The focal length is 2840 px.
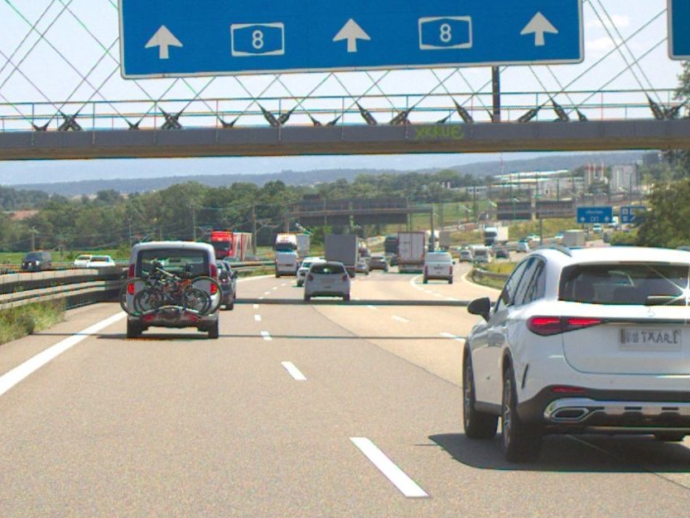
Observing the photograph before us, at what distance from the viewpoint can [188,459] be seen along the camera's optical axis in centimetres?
2192

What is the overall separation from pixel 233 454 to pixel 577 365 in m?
3.94

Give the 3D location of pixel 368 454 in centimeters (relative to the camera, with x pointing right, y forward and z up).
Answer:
(19, 2281, -156)

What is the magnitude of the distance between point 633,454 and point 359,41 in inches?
1494

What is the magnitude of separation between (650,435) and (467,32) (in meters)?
38.0

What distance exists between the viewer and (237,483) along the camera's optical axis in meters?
19.5

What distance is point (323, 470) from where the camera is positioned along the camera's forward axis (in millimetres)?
21115

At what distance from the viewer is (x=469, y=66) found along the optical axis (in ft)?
187

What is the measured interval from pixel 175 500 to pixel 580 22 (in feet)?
130

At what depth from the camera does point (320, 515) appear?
17317 mm

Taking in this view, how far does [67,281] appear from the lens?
3014 inches

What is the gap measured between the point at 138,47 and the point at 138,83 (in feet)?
2.45

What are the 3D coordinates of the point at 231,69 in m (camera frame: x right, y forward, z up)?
(-2.27, 56.77, 3.77)

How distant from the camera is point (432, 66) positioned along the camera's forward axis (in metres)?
56.9

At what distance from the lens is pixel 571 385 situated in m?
19.6

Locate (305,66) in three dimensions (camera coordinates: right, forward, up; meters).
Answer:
(-0.80, 56.81, 3.82)

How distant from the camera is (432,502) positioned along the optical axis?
18422 mm
